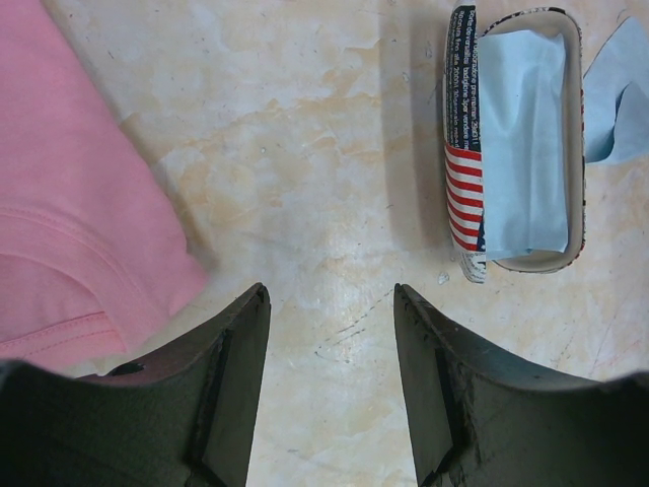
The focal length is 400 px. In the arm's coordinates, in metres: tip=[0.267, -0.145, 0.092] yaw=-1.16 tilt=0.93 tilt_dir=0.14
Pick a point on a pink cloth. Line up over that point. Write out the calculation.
Pink cloth: at (97, 269)
Spot straight below the gripper: (285, 280)
Gap right in the image: about -0.090 m
Gap up in the image: about 0.009 m
Image right, in the arm's axes = (cos(yaw), sin(yaw)) = (cos(-1.16), sin(-1.16)) = (0.399, -0.917)
Image up, in the arm's axes = (-sin(yaw), cos(yaw)) = (0.917, 0.399)
Move = gap right * image right + gap up * image up = -0.090 * (0.399, -0.917) + 0.009 * (0.917, 0.399) = (-0.028, 0.086) m
Goal = tip + move = (0.267, -0.145) + (-0.028, 0.086) = (0.239, -0.059) m
Distance to move = sqrt((-0.028)^2 + 0.086^2) = 0.090 m
Already lined up (within 0.02 m)? 0.090 >= 0.02, so no
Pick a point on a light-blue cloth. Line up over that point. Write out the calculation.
Light-blue cloth: at (521, 63)
Spot straight below the gripper: (285, 280)
Gap right in the image: about 0.135 m
Gap up in the image: about 0.129 m
Image right, in the arm's axes = (cos(yaw), sin(yaw)) = (cos(-1.16), sin(-1.16)) = (0.399, -0.917)
Image up, in the arm's axes = (-sin(yaw), cos(yaw)) = (0.917, 0.399)
Move = gap right * image right + gap up * image up = 0.135 * (0.399, -0.917) + 0.129 * (0.917, 0.399) = (0.172, -0.072) m
Goal = tip + move = (0.267, -0.145) + (0.172, -0.072) = (0.439, -0.217) m
Distance to move = sqrt(0.172^2 + (-0.072)^2) = 0.186 m
Already lined up (within 0.02 m)? 0.186 >= 0.02, so no
